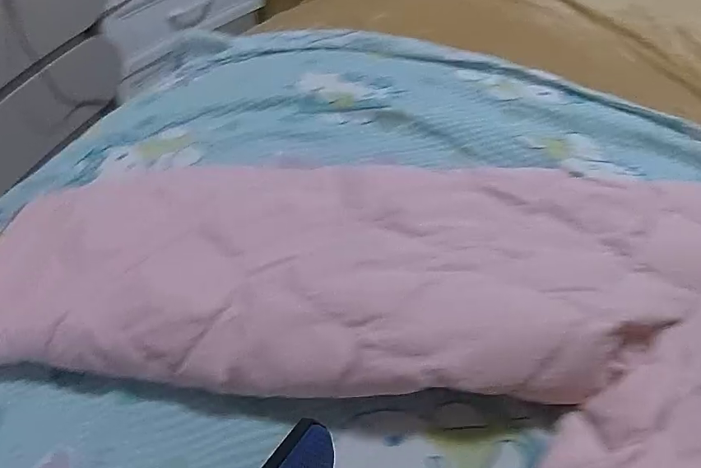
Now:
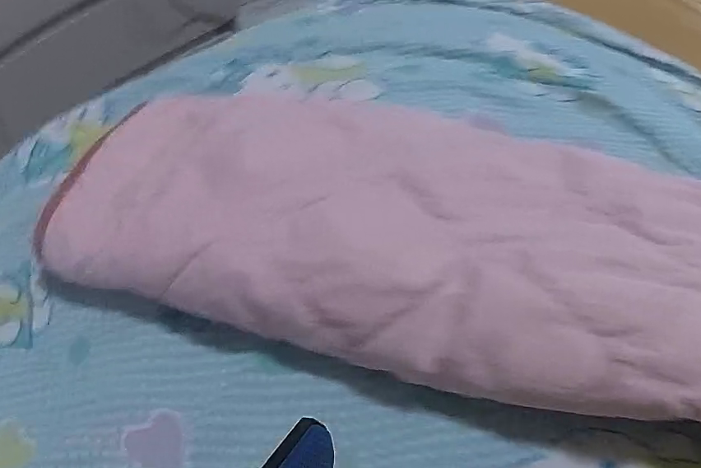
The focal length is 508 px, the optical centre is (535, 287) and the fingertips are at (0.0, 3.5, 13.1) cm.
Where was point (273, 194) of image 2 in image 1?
[110, 263]
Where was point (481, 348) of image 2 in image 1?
[256, 354]
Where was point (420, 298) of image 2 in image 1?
[209, 324]
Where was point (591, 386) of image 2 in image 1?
[344, 371]
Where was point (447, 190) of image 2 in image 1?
[238, 231]
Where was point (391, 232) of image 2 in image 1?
[190, 275]
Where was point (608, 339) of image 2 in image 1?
[356, 328]
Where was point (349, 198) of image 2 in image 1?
[162, 255]
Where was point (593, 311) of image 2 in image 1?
[342, 307]
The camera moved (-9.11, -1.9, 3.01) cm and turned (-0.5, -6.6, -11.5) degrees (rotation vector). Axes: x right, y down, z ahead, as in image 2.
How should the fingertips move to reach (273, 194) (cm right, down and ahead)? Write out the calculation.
In image 1: (110, 263)
Lens distortion: too large to triangulate
Depth by eye ≈ 22.4 cm
Right of the camera ≈ -12.9 cm
Down from the camera ≈ -4.6 cm
Offset = (right, down, depth) - fingertips = (-12.9, -4.6, 22.4) - (0.0, 3.5, 13.1) = (-12.9, -8.1, 9.3) cm
Is that point where the fingertips would close? no
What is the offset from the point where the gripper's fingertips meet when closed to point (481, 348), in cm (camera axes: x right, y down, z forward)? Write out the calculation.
In image 1: (256, 354)
Lens distortion: too large to triangulate
Depth by eye ≈ 20.5 cm
Right of the camera = (x - centre x) × depth / focal length = (481 - 535) × 20.5 / 508 = -2.2 cm
Down from the camera = (y - centre y) × depth / focal length = (348 - 287) × 20.5 / 508 = 2.5 cm
Offset = (right, down, depth) - fingertips = (-2.2, 2.5, 20.5) - (0.0, 3.5, 13.1) = (-2.2, -1.0, 7.4) cm
Is that point where the fingertips would close? no
